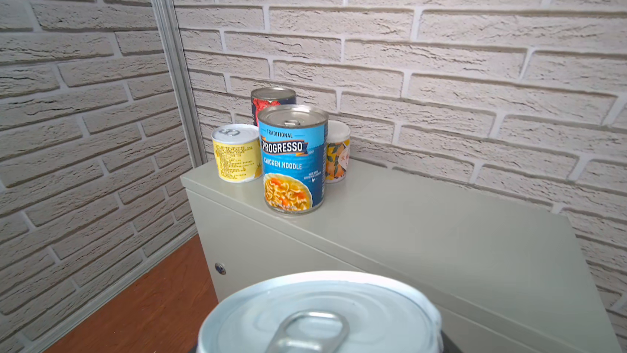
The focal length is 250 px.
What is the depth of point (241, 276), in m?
0.45
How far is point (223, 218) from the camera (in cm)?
39.3
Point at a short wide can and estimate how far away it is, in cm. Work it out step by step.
Location: (237, 148)
Edges: (234, 124), (239, 182)
Size in the image = √((239 - 234)² + (182 - 124)²) = 58 px
Real size ≈ 9.1 cm
Distance = focal length × real size / size in the image = 250 × 9.1 / 58 = 39.2 cm
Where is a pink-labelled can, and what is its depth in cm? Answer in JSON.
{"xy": [319, 346], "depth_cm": 7.5}
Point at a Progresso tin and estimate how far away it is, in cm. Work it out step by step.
Location: (291, 125)
Edges: (262, 159), (325, 159)
Size in the image = 325 - 262 = 63 px
Real size ≈ 7.6 cm
Distance = focal length × real size / size in the image = 250 × 7.6 / 63 = 30.2 cm
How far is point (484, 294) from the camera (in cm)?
24.0
